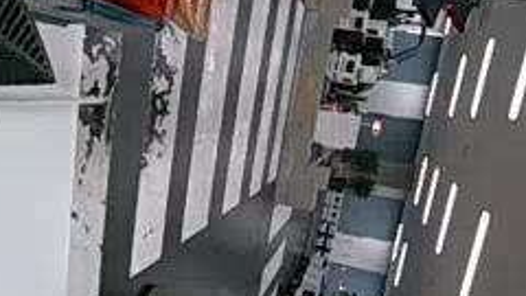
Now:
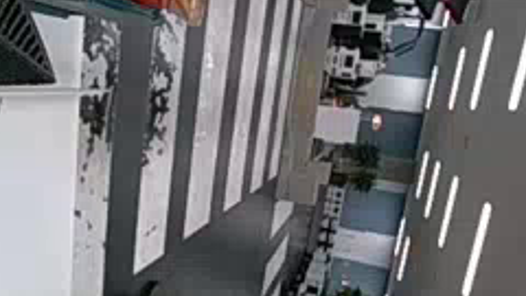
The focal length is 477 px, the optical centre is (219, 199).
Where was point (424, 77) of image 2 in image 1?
[424, 84]
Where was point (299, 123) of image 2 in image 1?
[299, 127]
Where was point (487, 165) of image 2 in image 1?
[486, 173]
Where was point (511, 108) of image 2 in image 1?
[512, 117]
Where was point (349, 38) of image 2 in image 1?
[351, 43]
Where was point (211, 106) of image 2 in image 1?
[212, 108]
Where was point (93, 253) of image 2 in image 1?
[89, 255]
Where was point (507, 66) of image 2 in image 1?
[508, 75]
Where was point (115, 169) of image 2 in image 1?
[113, 172]
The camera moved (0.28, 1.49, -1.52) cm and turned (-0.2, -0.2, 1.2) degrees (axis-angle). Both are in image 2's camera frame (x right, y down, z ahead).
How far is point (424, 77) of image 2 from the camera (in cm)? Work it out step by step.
Same point in image 1: (424, 84)
Lens distortion: small
Corrected for the turn = (424, 84) rotated by (0.2, 0.2, -1.2) degrees = (424, 78)
Shift in y = 78 − 77 = 1 px, too small to triangulate
Estimated depth ≈ 1276.0 cm
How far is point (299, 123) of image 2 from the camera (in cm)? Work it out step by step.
Same point in image 1: (299, 127)
Lens distortion: small
Corrected for the turn = (299, 127) rotated by (0.2, 0.2, -1.2) degrees = (299, 124)
Shift in y = 124 − 123 = 1 px, too small to triangulate
Estimated depth ≈ 691.4 cm
